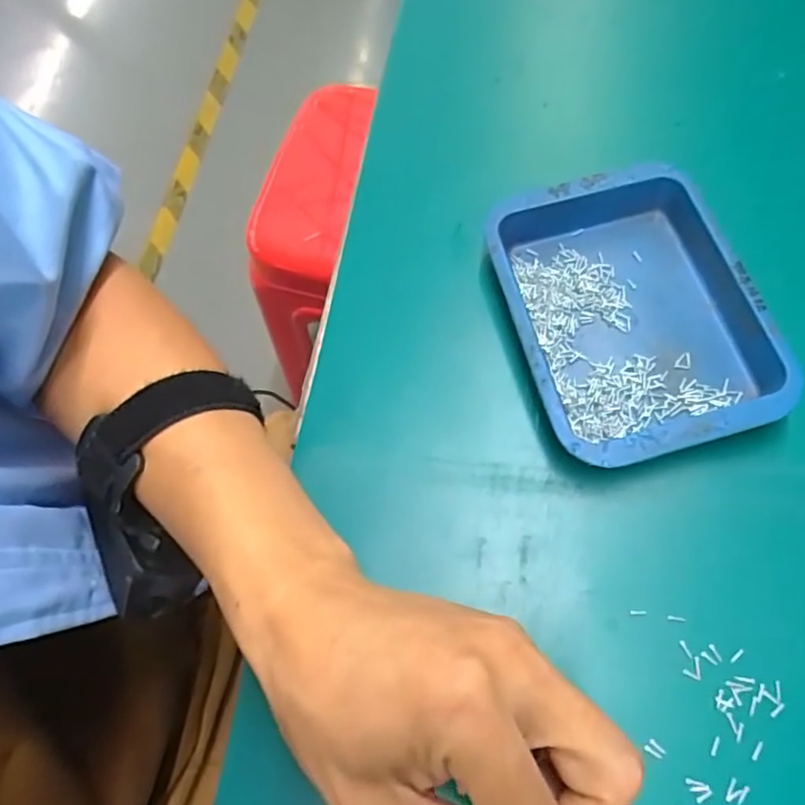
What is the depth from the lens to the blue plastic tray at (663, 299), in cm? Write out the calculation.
Opposite edges: (597, 176), (693, 448)
Real size across the view: about 14.7 cm
Size in the image = sqrt((693 - 597)^2 + (448 - 176)^2) = 288 px
Focal length: about 630 px
Distance = focal length * real size / size in the image = 630 * 14.7 / 288 = 32.2 cm
